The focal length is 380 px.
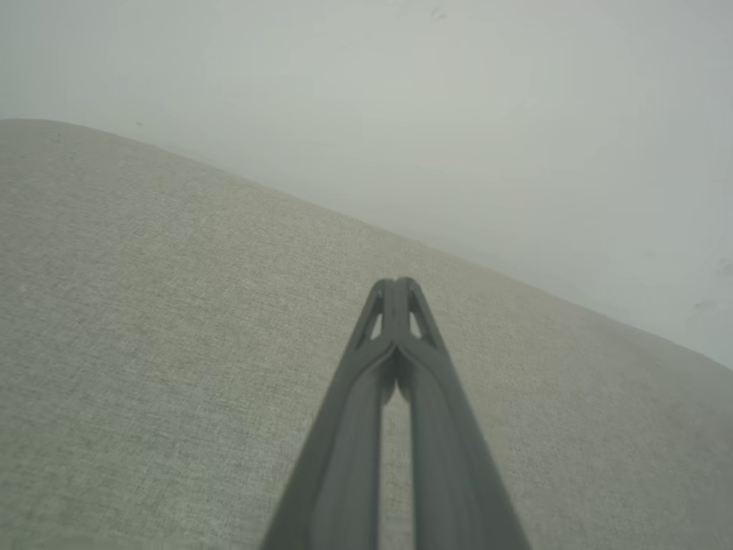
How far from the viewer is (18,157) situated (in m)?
0.331

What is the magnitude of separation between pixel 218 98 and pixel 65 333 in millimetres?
486

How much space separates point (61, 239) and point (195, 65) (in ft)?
1.371

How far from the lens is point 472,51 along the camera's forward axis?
51.5cm

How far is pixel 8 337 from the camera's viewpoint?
203 mm

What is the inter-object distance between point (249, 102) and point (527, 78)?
42.4cm

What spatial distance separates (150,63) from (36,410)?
570 millimetres

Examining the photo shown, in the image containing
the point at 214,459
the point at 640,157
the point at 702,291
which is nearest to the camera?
the point at 214,459

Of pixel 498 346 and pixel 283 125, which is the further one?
pixel 283 125

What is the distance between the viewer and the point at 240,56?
1.813 feet

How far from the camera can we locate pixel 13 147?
0.342 metres

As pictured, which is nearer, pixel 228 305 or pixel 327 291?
pixel 228 305

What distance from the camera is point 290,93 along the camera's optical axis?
1.875 ft

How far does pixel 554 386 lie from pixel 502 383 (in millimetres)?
59

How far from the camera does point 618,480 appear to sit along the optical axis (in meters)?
0.254

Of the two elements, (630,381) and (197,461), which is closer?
(197,461)

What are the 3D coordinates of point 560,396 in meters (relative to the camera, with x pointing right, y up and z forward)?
(0.166, -0.105, 0.307)

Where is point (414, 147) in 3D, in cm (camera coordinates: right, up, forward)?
(7.7, 20.7, 59.4)

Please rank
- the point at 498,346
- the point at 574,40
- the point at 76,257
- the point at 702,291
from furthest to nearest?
the point at 702,291, the point at 574,40, the point at 498,346, the point at 76,257

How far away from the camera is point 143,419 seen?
0.193 metres

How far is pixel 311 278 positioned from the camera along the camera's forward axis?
322mm

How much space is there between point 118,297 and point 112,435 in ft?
0.300

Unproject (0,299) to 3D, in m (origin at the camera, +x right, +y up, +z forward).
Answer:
(-0.200, -0.013, 0.218)
